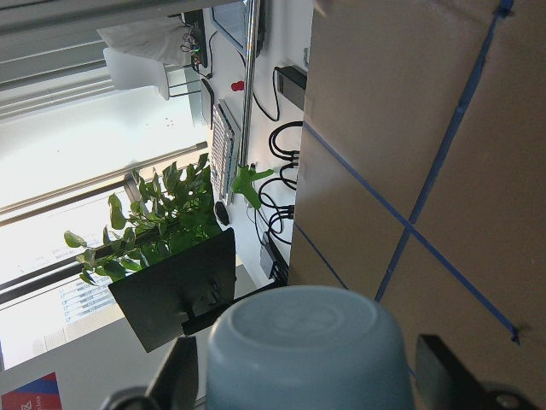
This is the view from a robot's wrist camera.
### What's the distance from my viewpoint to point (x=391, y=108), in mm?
Approximately 437 millimeters

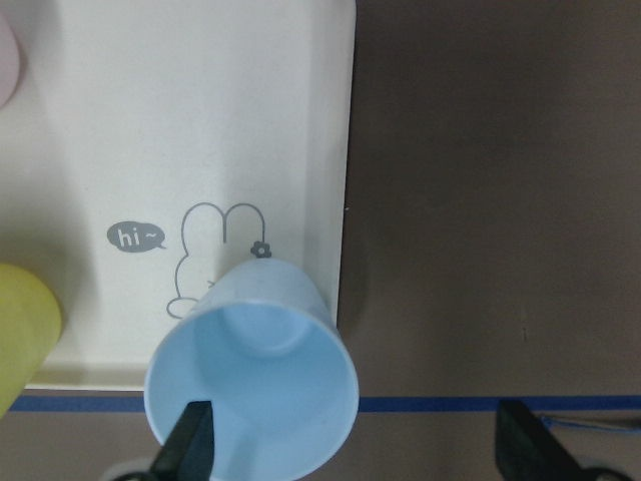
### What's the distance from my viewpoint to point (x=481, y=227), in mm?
Approximately 246 millimeters

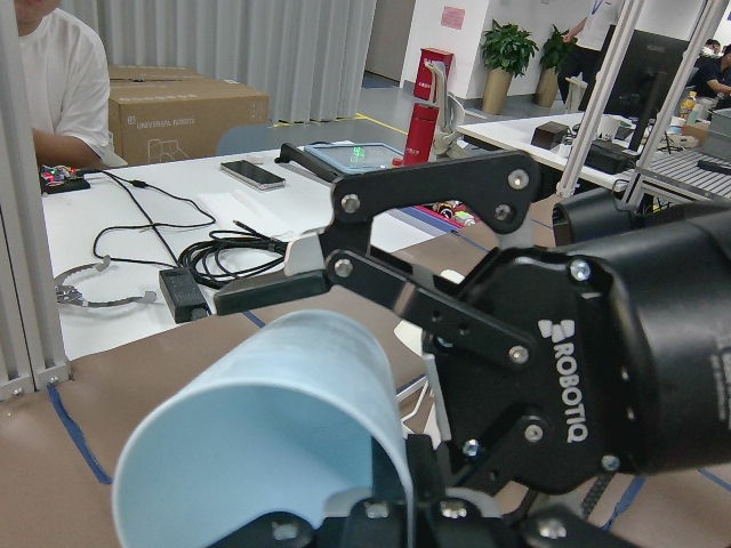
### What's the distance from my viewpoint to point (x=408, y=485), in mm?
Approximately 123 millimeters

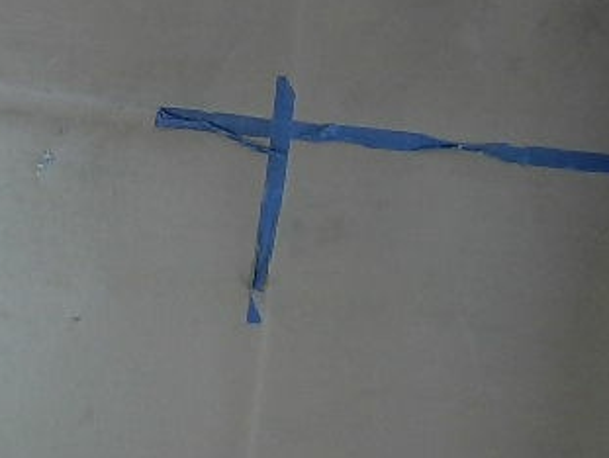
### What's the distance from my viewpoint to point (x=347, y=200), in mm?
Approximately 475 millimeters

